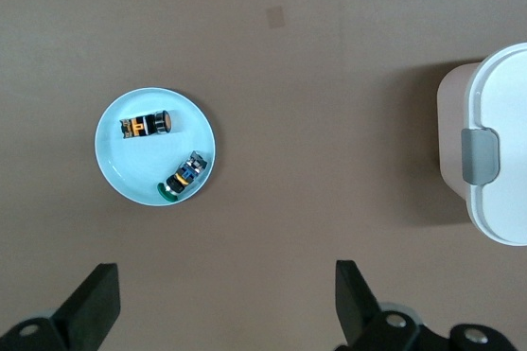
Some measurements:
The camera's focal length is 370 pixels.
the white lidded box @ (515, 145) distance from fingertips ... 38.9 cm
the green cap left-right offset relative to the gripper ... Left: 9.6 cm
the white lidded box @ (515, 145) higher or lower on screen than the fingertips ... Higher
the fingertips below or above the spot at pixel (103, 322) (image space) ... Above
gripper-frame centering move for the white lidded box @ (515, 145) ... Right: 30.2 cm, up: 2.4 cm
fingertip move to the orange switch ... Left: 14.7 cm, up: 3.6 cm, forward: 37.3 cm
